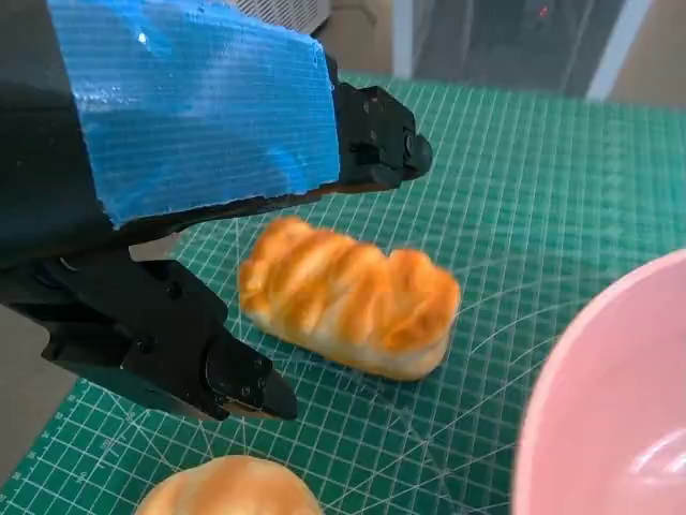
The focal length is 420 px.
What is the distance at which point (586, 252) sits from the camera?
0.248m

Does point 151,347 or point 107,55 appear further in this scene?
point 151,347

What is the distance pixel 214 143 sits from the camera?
6.3 centimetres

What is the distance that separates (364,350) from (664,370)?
0.388 feet

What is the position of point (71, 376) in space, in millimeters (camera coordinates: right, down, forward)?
(-151, 65, 232)

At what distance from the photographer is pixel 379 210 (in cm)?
28.4

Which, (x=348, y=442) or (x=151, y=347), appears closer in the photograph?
(x=151, y=347)

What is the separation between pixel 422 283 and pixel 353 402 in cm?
7.1

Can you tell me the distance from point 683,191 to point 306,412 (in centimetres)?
27.2

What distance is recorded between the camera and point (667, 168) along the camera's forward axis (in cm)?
28.0

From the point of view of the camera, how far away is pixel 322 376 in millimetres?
220

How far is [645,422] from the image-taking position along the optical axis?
0.572 feet

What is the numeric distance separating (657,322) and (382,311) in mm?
102

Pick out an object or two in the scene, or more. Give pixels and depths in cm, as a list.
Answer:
- long braided bread (347, 310): 19.3 cm

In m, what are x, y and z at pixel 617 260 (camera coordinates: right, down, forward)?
(0.161, 0.000, 0.243)

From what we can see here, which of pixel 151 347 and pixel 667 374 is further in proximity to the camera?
pixel 667 374

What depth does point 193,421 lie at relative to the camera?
0.697 feet

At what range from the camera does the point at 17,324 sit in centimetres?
25.6
